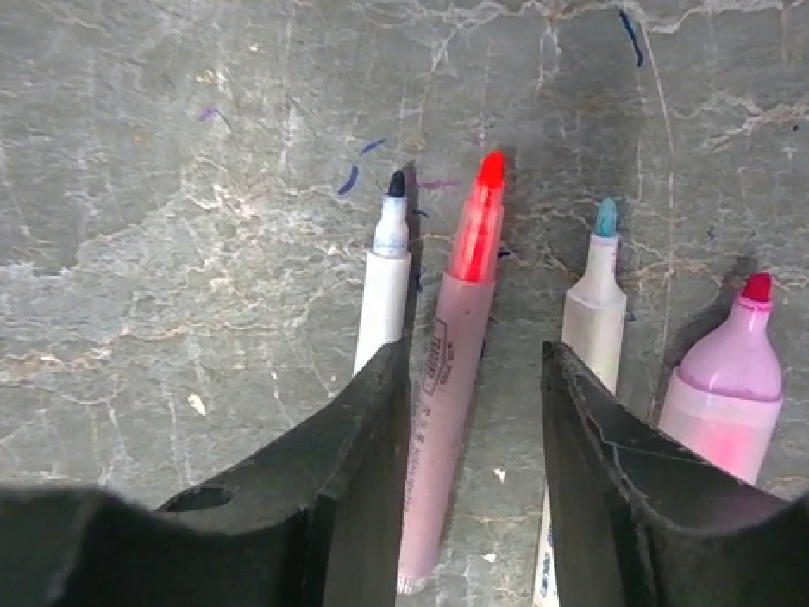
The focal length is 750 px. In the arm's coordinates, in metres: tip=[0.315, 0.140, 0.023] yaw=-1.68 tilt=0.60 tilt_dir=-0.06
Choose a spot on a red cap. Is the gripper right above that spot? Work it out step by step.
Red cap: at (759, 283)
Going straight down, the gripper lands at: (478, 337)
Offset right in the image ~ 0.058 m
Offset up in the image ~ 0.013 m
Image right, in the arm's axes = (cos(yaw), sin(yaw)) = (cos(-1.68), sin(-1.68)) = (-0.109, -0.994)
Image up, in the arm's axes = (-sin(yaw), cos(yaw)) = (0.994, -0.109)
Move = offset right * image right + offset up * image up = 0.058 * (-0.109, -0.994) + 0.013 * (0.994, -0.109) = (0.007, -0.059) m
New position = tip + move = (0.315, 0.140) + (0.007, -0.059) = (0.322, 0.081) m
Distance to move = sqrt(0.007**2 + (-0.059)**2) = 0.059 m
Lined up (within 0.02 m)? 0.059 >= 0.02, so no
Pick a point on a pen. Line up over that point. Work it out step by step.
Pen: at (464, 297)
Going straight down, the gripper lands at: (478, 337)
Offset right in the image ~ -0.002 m
Offset up in the image ~ 0.009 m
Image right, in the arm's axes = (cos(yaw), sin(yaw)) = (cos(-1.68), sin(-1.68)) = (-0.109, -0.994)
Image up, in the arm's axes = (-sin(yaw), cos(yaw)) = (0.994, -0.109)
Move = offset right * image right + offset up * image up = -0.002 * (-0.109, -0.994) + 0.009 * (0.994, -0.109) = (0.009, 0.001) m
New position = tip + move = (0.315, 0.140) + (0.009, 0.001) = (0.324, 0.141) m
Distance to move = sqrt(0.009**2 + 0.001**2) = 0.009 m
Lined up to begin with (within 0.02 m)? 0.009 < 0.02, so yes
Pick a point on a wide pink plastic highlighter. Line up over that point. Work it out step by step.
Wide pink plastic highlighter: at (723, 392)
Going straight down, the gripper lands at: (478, 337)
Offset right in the image ~ 0.051 m
Offset up in the image ~ -0.008 m
Image right, in the arm's axes = (cos(yaw), sin(yaw)) = (cos(-1.68), sin(-1.68)) = (-0.109, -0.994)
Image up, in the arm's axes = (-sin(yaw), cos(yaw)) = (0.994, -0.109)
Move = offset right * image right + offset up * image up = 0.051 * (-0.109, -0.994) + (-0.008) * (0.994, -0.109) = (-0.014, -0.050) m
New position = tip + move = (0.315, 0.140) + (-0.014, -0.050) = (0.301, 0.090) m
Distance to move = sqrt((-0.014)**2 + (-0.050)**2) = 0.052 m
Lined up to begin with (within 0.02 m)? 0.052 >= 0.02, so no
